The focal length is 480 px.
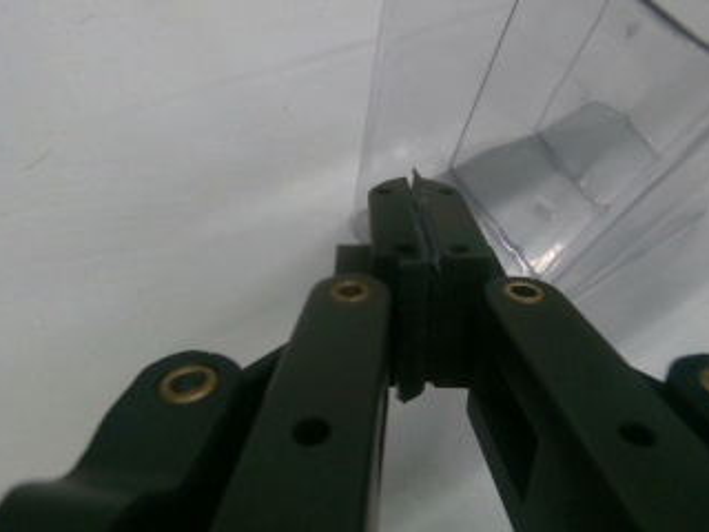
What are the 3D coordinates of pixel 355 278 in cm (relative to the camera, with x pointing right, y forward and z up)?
(0.0, 8.5, -0.2)

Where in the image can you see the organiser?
[572,142]

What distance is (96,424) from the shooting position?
4.53 inches

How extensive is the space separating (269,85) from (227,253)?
72mm

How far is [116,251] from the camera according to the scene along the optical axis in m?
0.137

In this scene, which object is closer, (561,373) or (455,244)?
(561,373)

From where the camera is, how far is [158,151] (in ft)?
0.512

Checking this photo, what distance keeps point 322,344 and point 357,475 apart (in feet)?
0.074

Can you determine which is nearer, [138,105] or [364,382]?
[364,382]

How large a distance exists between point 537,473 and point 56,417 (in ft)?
0.354

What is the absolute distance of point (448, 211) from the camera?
0.101m

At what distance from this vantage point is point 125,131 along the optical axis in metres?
0.158

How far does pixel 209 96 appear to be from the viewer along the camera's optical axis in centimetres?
17.1

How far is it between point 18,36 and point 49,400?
0.446ft

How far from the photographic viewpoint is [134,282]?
0.133m

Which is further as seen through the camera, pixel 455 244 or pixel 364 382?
pixel 455 244

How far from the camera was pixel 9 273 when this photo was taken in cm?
13.1

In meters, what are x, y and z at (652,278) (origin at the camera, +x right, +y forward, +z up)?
(0.097, 0.152, -0.004)
